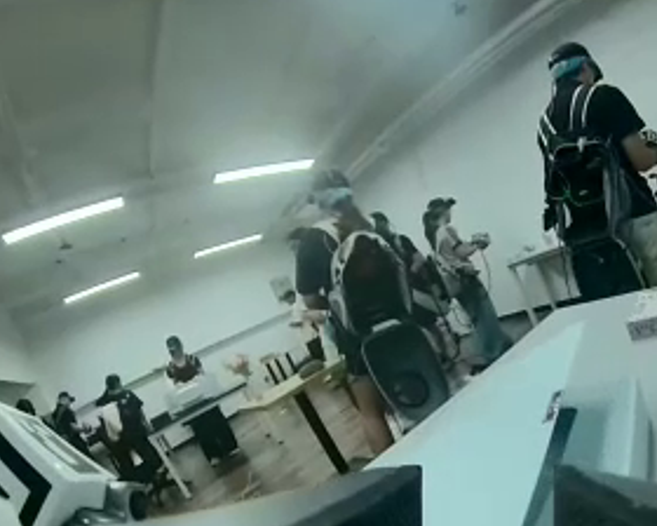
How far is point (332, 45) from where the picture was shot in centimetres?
361.7

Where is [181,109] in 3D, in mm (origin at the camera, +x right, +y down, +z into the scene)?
(-1622, -1588, 3894)

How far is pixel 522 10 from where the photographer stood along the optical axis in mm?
2795

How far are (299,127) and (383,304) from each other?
4.000m

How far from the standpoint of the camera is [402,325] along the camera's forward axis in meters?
1.486

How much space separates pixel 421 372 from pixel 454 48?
401.5cm

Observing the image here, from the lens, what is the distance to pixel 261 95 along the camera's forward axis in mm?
4100

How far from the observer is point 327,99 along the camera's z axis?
449.8cm

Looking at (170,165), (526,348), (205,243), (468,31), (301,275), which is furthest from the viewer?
(205,243)

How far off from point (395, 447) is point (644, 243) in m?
1.199

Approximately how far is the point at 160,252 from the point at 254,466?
14.150 feet

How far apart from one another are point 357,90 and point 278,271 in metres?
3.712

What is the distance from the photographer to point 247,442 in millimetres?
4612

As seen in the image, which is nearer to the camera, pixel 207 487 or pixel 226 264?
pixel 207 487

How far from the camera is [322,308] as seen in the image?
1.730 meters

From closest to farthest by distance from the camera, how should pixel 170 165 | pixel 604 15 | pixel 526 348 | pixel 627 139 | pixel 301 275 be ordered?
pixel 526 348
pixel 627 139
pixel 301 275
pixel 604 15
pixel 170 165

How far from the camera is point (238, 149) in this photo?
4.960 metres

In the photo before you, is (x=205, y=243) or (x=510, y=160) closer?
(x=510, y=160)

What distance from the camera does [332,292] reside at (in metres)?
1.584

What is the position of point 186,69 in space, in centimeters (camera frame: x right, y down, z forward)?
(-144.1, -178.4, 340.1)

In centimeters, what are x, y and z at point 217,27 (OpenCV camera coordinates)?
(-110.3, -200.5, 304.3)

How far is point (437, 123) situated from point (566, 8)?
211.8 centimetres

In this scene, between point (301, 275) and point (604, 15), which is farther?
point (604, 15)
